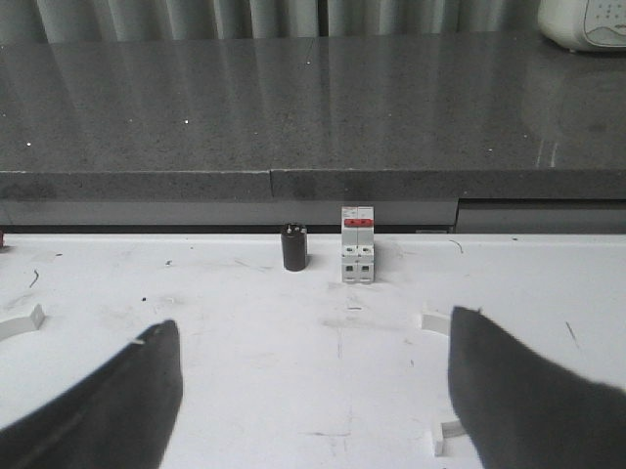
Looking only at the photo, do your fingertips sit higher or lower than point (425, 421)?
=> higher
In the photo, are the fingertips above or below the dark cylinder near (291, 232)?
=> below
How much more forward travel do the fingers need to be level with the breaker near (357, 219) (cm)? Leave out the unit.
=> 39.1
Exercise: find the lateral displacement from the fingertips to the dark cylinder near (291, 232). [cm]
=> 2.6 left
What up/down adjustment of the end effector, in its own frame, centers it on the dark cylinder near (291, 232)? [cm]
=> 12.9 down
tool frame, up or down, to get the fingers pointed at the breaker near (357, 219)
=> down
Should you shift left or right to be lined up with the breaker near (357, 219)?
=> right
